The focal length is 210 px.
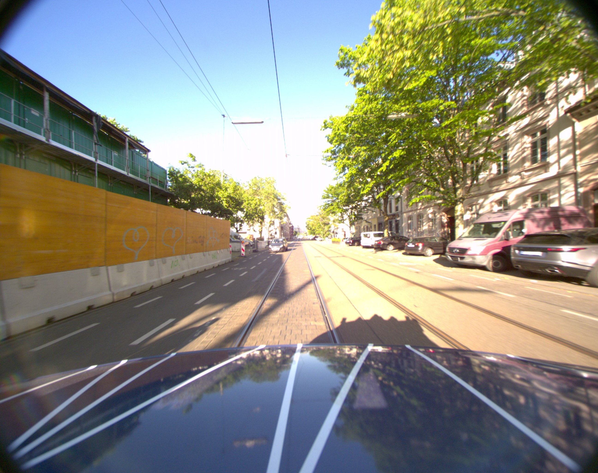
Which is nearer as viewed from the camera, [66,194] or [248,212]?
[66,194]

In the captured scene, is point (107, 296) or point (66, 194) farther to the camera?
point (107, 296)

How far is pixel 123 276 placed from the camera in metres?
6.17

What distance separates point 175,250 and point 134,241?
7.60ft

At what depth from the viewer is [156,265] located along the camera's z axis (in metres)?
7.70

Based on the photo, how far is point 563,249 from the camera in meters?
5.90

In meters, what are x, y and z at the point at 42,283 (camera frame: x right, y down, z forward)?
(-5.21, 0.91, 4.25)

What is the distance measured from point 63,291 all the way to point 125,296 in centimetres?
157

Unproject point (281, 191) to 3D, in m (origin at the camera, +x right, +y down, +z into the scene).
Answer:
(-6.02, -14.85, 66.17)

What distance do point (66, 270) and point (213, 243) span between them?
7968 millimetres

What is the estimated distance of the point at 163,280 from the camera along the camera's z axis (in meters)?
7.90

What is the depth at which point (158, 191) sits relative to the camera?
18.8 metres

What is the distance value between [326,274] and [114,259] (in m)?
7.25

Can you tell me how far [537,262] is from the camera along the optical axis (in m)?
6.41

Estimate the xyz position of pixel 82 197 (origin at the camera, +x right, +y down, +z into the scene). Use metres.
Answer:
(-5.18, -0.99, 5.00)

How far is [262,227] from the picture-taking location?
70063mm

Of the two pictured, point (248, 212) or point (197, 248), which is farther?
point (248, 212)

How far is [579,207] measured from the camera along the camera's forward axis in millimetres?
8789

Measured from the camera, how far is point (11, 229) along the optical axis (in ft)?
12.4

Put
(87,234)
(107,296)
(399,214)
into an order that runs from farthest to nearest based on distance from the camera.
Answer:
(399,214) > (107,296) > (87,234)

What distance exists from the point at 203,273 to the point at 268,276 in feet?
13.1

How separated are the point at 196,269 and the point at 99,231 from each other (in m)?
5.20

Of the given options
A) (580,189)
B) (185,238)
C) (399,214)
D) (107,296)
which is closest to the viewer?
(107,296)
